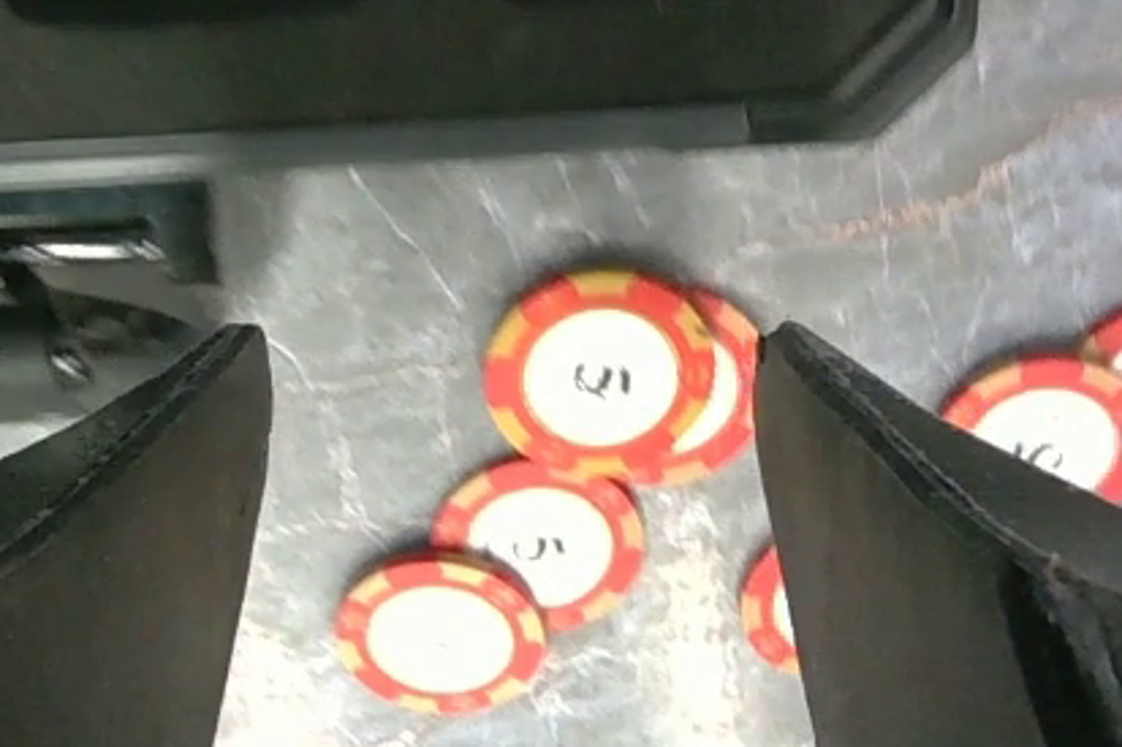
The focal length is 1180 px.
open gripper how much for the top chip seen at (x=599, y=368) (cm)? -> Approximately 3.9 centimeters.
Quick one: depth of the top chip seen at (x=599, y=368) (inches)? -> About 7.9 inches.
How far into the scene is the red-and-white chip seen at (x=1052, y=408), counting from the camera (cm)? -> About 21.1 centimeters.
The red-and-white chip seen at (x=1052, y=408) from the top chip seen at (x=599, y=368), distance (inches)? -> Around 3.3 inches, point to point.
